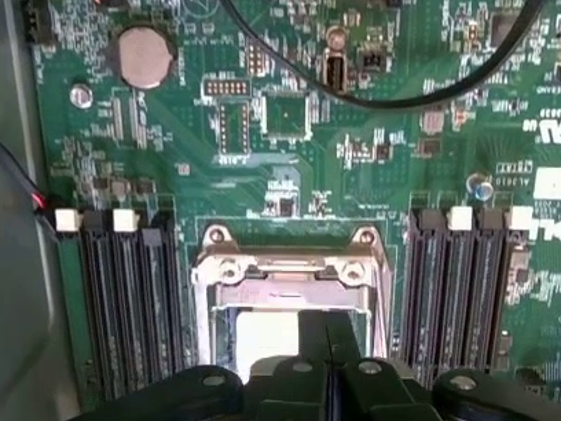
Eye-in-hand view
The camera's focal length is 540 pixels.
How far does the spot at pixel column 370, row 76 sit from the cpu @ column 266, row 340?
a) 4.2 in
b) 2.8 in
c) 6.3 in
a
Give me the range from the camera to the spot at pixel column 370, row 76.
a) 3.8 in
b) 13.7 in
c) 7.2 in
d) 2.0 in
c
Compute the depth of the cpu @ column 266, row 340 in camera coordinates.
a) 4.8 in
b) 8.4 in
b
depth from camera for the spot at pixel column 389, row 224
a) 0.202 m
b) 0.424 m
a
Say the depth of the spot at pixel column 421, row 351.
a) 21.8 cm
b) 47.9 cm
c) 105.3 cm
a
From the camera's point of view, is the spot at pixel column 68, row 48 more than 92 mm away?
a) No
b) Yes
b
